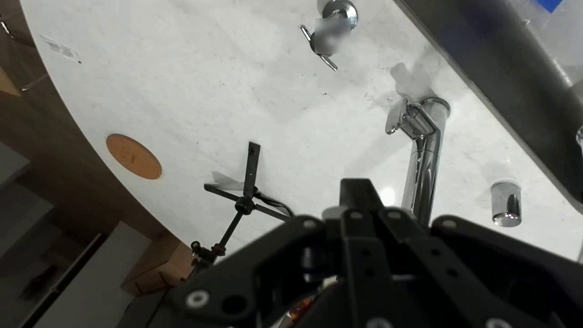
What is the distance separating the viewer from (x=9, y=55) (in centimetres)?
255.4

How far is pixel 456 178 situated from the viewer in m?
0.602

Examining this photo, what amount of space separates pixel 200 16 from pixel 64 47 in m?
0.408

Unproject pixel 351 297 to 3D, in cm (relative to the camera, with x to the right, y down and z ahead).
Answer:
(1.3, 3.1, 7.8)

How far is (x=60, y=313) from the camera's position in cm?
318.9

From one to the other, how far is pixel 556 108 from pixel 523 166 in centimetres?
19.3

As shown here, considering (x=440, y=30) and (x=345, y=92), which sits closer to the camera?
(x=440, y=30)

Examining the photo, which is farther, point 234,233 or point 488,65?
point 234,233

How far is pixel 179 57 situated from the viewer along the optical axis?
627mm

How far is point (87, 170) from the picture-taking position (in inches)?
135.32

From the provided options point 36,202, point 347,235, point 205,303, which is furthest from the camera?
point 36,202

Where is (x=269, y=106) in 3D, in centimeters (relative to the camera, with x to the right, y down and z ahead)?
(-4.7, -10.9, 63.2)

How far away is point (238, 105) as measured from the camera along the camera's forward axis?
65.8 centimetres

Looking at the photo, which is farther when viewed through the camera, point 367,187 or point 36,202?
point 36,202

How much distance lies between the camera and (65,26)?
0.688 meters

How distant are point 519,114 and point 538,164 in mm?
84

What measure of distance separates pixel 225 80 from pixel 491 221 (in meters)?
0.574

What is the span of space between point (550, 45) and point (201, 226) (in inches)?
42.03

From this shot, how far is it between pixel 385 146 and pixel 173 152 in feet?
1.827

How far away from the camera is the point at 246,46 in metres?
0.552

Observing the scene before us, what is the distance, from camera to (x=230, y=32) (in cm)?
54.5

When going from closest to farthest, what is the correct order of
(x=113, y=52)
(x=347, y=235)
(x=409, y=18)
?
(x=347, y=235) < (x=409, y=18) < (x=113, y=52)

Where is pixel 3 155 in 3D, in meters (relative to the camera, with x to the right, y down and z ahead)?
(-3.313, -0.109, 3.828)
